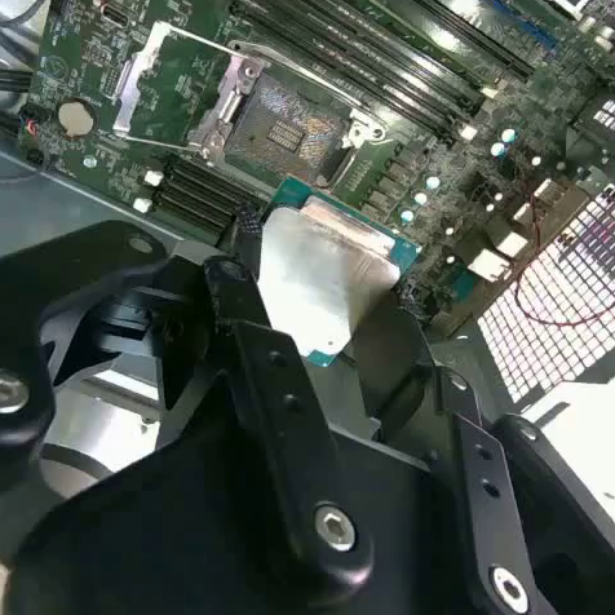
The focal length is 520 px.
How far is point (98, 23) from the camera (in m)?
0.27
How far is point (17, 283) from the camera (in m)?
0.08
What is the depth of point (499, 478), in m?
0.09
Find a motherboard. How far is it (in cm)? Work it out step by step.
Location: (423, 110)
Edges: (52, 164), (582, 164)
Span in pixels = 582 - 52 = 530 px
True span ≈ 32.3 cm
Depth = focal length × true span / span in pixels = 520 × 32.3 / 530 = 31.7 cm
